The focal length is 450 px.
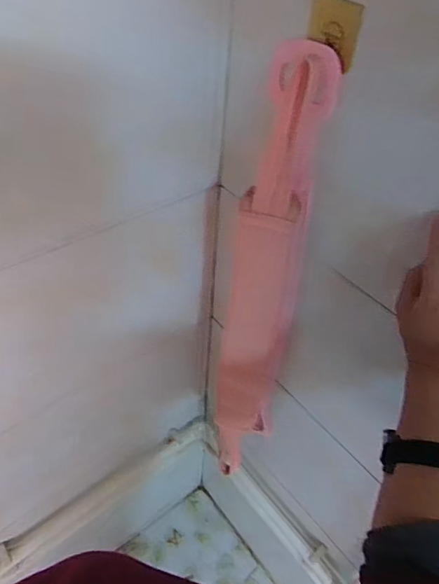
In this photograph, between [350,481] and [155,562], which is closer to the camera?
[350,481]

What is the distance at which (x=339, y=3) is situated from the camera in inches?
16.07

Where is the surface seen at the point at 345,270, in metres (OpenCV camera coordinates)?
(0.154, -0.026, 0.553)

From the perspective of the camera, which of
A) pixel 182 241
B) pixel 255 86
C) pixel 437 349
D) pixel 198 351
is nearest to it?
pixel 437 349

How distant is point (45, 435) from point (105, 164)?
0.567m

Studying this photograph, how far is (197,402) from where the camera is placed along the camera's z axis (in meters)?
1.078

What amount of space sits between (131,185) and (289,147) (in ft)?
0.739

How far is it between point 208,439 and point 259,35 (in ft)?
2.791

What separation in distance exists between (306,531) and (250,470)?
0.160 m

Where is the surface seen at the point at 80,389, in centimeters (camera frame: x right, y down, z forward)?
(-26.9, 19.0, 87.8)

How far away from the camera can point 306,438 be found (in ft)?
2.579

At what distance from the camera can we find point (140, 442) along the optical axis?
3.368 ft

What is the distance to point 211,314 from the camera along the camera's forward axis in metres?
0.864

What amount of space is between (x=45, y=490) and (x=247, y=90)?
834mm

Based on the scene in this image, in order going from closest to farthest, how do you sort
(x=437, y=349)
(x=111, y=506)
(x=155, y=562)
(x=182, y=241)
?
(x=437, y=349) < (x=182, y=241) < (x=111, y=506) < (x=155, y=562)

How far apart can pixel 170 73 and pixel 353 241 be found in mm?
294

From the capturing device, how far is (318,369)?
671mm

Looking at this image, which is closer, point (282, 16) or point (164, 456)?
point (282, 16)

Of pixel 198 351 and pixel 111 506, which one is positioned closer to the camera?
pixel 198 351

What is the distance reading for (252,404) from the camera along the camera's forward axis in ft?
2.667

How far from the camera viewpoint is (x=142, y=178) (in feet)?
1.985

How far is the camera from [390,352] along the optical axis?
0.516 meters

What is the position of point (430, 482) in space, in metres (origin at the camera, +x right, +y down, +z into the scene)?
(0.186, 0.168, 0.399)
